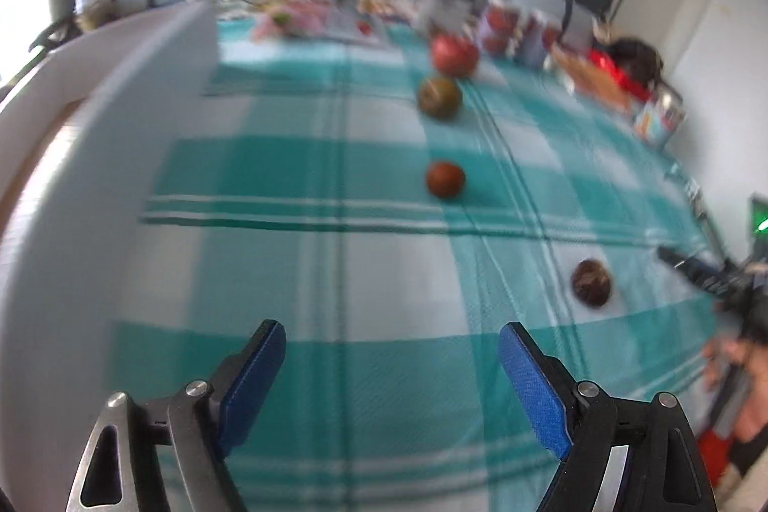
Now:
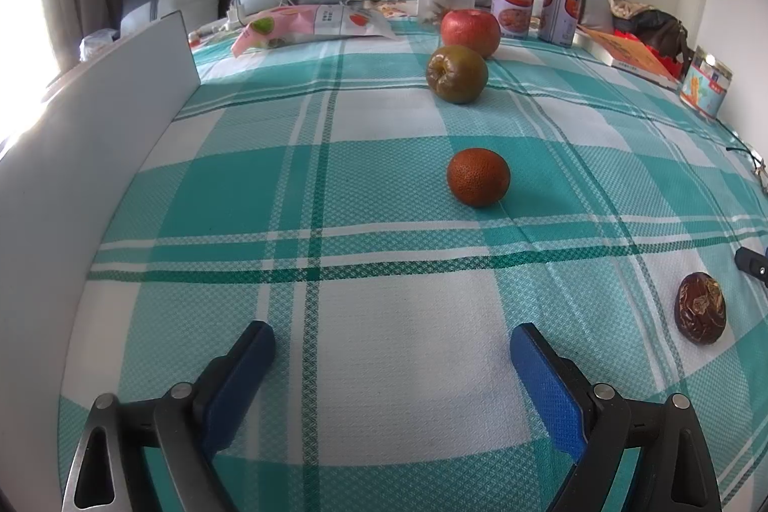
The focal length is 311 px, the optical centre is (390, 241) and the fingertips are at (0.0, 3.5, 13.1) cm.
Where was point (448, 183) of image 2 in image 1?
[424, 181]
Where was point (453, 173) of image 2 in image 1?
[428, 176]
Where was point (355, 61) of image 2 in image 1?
[360, 69]
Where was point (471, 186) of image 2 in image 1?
[439, 186]
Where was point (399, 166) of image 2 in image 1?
[392, 164]
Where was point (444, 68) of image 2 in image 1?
[430, 93]
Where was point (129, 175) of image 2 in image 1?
[170, 141]
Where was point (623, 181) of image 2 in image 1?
[549, 191]
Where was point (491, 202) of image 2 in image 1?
[451, 196]
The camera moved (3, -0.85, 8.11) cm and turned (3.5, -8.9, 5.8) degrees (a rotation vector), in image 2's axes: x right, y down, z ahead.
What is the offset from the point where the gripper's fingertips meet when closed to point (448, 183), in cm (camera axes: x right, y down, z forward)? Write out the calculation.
Match in image 1: (424, 181)
Lens distortion: small
Corrected for the turn = (424, 181) rotated by (-3.5, 8.9, -5.8) degrees = (468, 193)
Shift in x = 468 - 448 = 20 px
Pixels from centre = 468 - 390 = 78 px
Depth = (focal length · move right - pixels from centre · move ahead) / shift = (311 · 3 - 78 · 8.11) / 20 = (933 - 632.58) / 20 = 300.42 / 20 = 15.0 cm
Right of the camera = (x - centre x) · depth / focal length = (448 - 390) · 15.0 / 311 = 2.8 cm
Down from the camera = (y - centre y) · depth / focal length = (183 - 241) · 15.0 / 311 = -2.8 cm
From the fingertips = (right, down, depth) - fingertips = (2.8, -2.8, 15.0) - (0.0, 3.5, 13.1) = (2.8, -6.3, 1.9) cm
Between the fingers? no
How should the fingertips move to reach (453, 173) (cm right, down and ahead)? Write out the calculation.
Match in image 1: (428, 176)
Lens distortion: small
Corrected for the turn = (428, 176) rotated by (-3.5, 8.9, -5.8) degrees = (472, 188)
Shift in x = 472 - 453 = 19 px
Pixels from centre = 472 - 390 = 82 px
Depth = (focal length · move right - pixels from centre · move ahead) / shift = (311 · 3 - 82 · 8.11) / 19 = (933 - 665.02) / 19 = 267.98 / 19 = 14.1 cm
Right of the camera = (x - centre x) · depth / focal length = (453 - 390) · 14.1 / 311 = 2.9 cm
Down from the camera = (y - centre y) · depth / focal length = (173 - 241) · 14.1 / 311 = -3.1 cm
From the fingertips = (right, down, depth) - fingertips = (2.9, -3.1, 14.1) - (0.0, 3.5, 13.1) = (2.9, -6.6, 1.0) cm
Between the fingers? no
